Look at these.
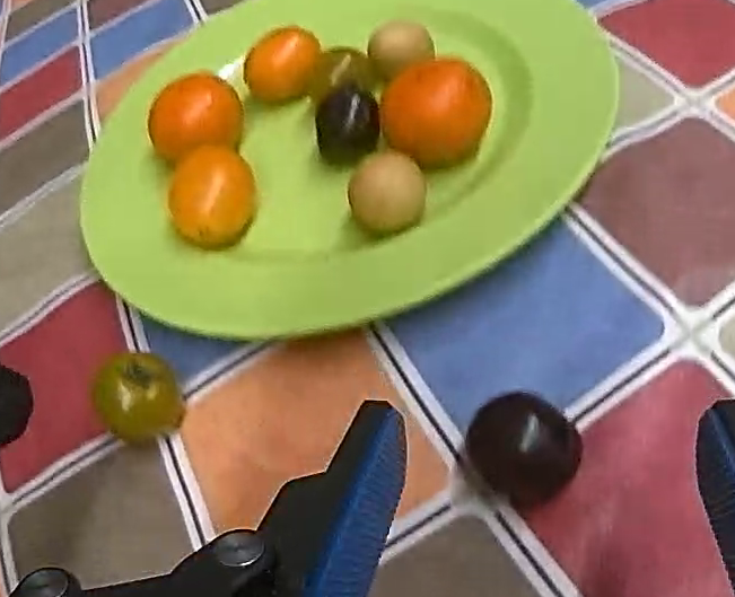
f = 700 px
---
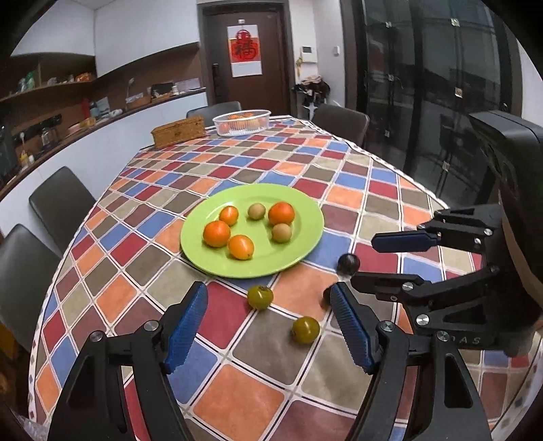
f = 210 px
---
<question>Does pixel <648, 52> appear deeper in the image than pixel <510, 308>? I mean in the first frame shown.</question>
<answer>Yes.</answer>
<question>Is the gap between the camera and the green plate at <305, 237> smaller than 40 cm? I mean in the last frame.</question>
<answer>Yes.</answer>
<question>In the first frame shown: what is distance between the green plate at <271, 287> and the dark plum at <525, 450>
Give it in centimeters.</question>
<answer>9.6 cm.</answer>
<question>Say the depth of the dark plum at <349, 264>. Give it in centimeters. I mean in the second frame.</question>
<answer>23.7 cm.</answer>
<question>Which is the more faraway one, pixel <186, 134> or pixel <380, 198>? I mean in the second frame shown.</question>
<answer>Pixel <186, 134>.</answer>
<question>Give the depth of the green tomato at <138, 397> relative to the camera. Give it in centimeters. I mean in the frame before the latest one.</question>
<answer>19.8 cm.</answer>
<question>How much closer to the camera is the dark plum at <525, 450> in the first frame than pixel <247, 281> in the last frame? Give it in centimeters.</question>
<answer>9.0 cm.</answer>
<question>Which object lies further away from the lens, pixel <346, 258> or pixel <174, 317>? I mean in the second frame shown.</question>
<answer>Pixel <346, 258>.</answer>
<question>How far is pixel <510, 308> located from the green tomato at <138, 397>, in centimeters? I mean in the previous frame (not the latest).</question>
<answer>11.5 cm.</answer>
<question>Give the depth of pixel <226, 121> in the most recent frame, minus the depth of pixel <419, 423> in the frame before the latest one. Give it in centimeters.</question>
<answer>54.7 cm.</answer>
